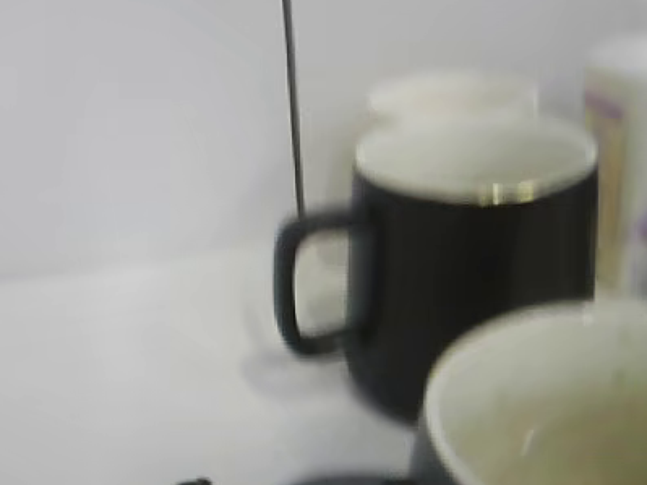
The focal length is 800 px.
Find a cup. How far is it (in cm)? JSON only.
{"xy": [466, 221], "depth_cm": 24.4}
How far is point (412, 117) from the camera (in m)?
0.35
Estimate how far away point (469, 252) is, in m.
0.25
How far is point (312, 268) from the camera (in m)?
0.40
